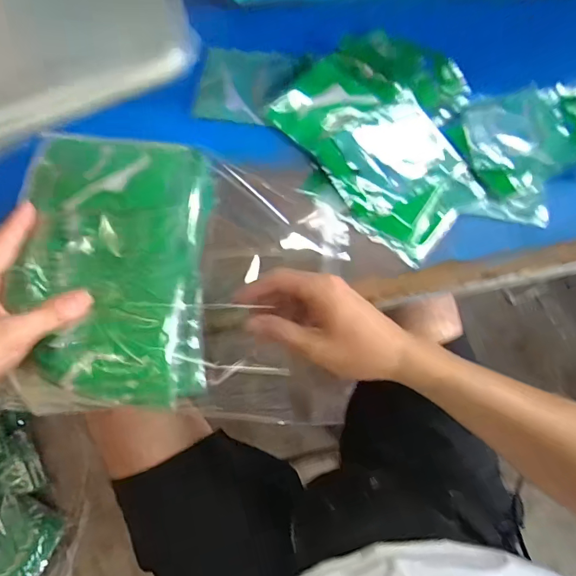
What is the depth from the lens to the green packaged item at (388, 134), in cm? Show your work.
Edge pixels: (315, 58), (465, 207)
True span across the line of sight ≈ 23.2 cm
Span in pixels = √((465 − 315)² + (207 − 58)²) = 211 px
Focal length ≈ 410 px
Depth = focal length × true span / span in pixels = 410 × 23.2 / 211 = 45.1 cm
